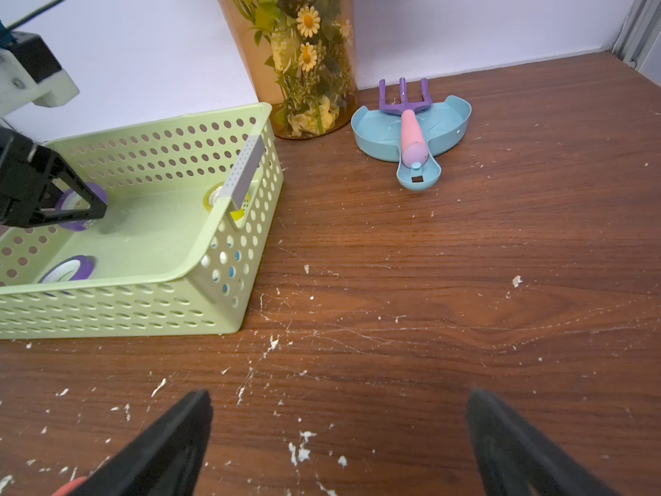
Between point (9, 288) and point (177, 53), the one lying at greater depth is point (177, 53).
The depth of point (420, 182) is 27.7 centimeters.
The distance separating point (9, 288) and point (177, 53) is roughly 45.4 centimeters.
